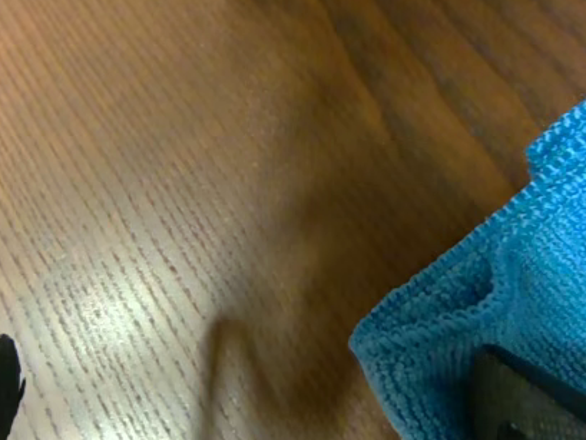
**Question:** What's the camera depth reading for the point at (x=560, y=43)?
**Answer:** 13.8 cm

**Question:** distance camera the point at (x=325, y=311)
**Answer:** 13.5 cm

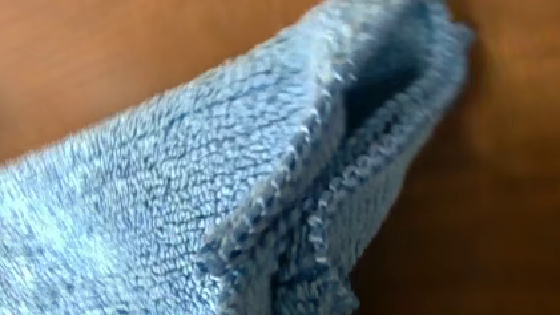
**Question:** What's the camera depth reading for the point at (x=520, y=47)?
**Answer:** 8.5 cm

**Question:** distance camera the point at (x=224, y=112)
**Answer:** 10.8 cm

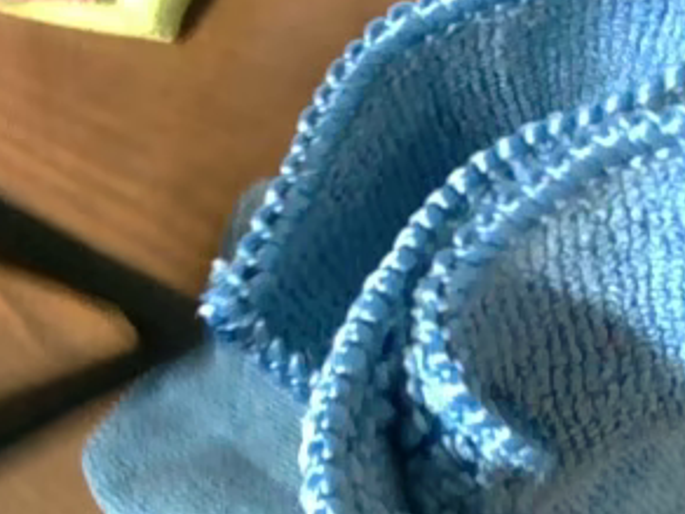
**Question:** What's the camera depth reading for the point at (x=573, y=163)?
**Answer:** 7.9 cm

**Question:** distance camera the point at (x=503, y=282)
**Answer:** 8.2 cm

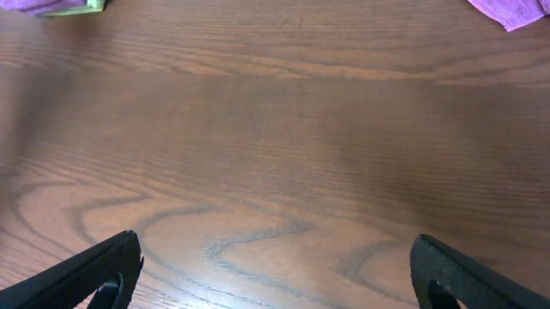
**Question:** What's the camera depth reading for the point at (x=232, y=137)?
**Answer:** 33.9 cm

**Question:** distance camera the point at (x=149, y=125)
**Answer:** 37.3 cm

